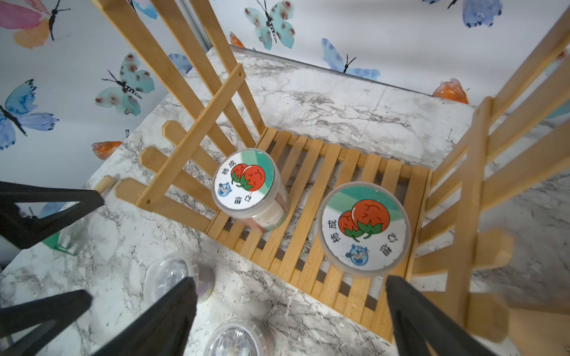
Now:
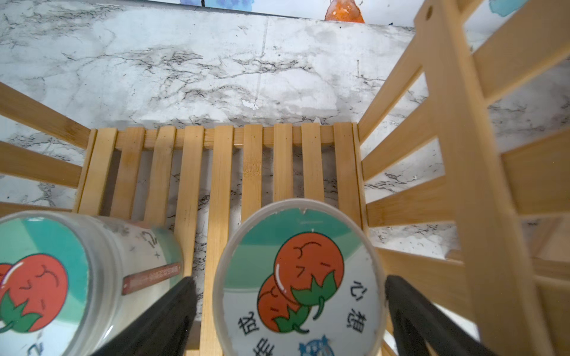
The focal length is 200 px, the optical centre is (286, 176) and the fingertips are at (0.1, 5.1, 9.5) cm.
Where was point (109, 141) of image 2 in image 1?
[272, 135]
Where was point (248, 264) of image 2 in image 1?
[340, 201]
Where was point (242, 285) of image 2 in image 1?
[335, 208]
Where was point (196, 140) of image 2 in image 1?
[317, 148]
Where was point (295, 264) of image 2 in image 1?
[363, 211]
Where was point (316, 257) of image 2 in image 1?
[375, 213]
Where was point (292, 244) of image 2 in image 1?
[365, 202]
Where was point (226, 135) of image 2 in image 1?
[336, 151]
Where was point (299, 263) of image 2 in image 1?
[365, 212]
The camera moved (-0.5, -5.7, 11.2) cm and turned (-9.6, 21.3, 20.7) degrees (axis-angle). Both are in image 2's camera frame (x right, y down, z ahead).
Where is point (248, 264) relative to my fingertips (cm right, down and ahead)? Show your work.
Match in image 1: (340, 201)
Lens distortion: small
Without the rotation = (340, 201) rotated by (9.6, -21.3, -20.7) degrees = (265, 161)
Shift in y = 161 - 264 = -103 px
Pixels from centre = 161 - 176 = -15 px
Depth = (focal length × move down - pixels from centre × move ahead) / shift = (200 × (-5.7) - (-15) × 11.2) / (-103) = (-1140 - (-168)) / (-103) = -972 / (-103) = 9.4 cm
Right of the camera ≈ -1.8 cm
Down from the camera ≈ 3.9 cm
From the fingertips = (right, down, depth) - fingertips = (-1.8, 3.9, 9.4) - (0.1, 5.1, 9.5) = (-1.9, -1.2, -0.1) cm
Is that point where the fingertips would close? maybe
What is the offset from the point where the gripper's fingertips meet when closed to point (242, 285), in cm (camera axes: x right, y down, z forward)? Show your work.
Match in image 1: (335, 208)
Lens distortion: small
Without the rotation = (335, 208) rotated by (9.6, -21.3, -20.7) degrees = (263, 169)
Shift in y = 169 - 285 = -116 px
Pixels from centre = 169 - 176 = -7 px
Depth = (focal length × move down - pixels from centre × move ahead) / shift = (200 × (-5.7) - (-7) × 11.2) / (-116) = (-1140 - (-78.4)) / (-116) = -1061.6 / (-116) = 9.2 cm
Right of the camera ≈ -2.0 cm
Down from the camera ≈ 4.7 cm
From the fingertips = (right, down, depth) - fingertips = (-2.0, 4.7, 9.2) - (0.1, 5.1, 9.5) = (-2.1, -0.4, -0.3) cm
Is that point where the fingertips would close? maybe
